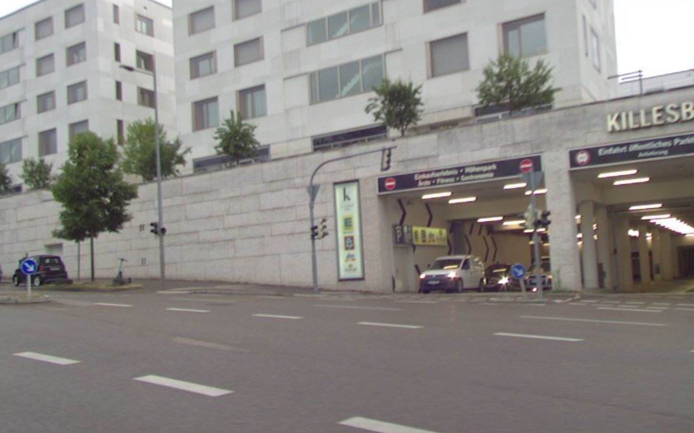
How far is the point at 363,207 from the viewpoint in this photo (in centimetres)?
2997

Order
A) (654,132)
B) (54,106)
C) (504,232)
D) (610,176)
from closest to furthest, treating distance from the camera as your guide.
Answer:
(654,132), (610,176), (504,232), (54,106)

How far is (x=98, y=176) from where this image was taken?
3017 cm

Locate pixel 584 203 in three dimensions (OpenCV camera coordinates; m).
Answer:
(10.92, -0.58, 29.93)

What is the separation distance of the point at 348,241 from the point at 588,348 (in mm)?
22030

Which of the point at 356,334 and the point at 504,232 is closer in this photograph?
the point at 356,334

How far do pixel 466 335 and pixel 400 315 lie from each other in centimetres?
373

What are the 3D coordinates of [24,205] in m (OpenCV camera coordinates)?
(-21.89, -0.69, 43.59)

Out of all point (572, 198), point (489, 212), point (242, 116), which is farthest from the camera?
point (242, 116)

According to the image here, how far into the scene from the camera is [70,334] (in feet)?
36.0

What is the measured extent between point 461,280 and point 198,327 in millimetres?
18792

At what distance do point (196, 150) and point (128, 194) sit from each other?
463 inches

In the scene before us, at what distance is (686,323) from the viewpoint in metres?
12.1

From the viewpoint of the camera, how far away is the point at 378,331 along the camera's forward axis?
10.7m

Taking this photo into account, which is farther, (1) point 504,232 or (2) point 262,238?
(1) point 504,232

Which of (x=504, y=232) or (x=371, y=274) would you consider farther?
(x=504, y=232)

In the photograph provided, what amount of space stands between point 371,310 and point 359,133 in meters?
21.7

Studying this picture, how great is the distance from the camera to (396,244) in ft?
103

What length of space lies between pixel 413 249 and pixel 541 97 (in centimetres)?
1003

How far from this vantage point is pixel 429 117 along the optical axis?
33348 millimetres

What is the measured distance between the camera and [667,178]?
30955mm

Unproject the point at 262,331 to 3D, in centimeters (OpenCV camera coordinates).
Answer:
(-145, 190, 1094)

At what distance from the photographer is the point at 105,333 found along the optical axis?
1086cm
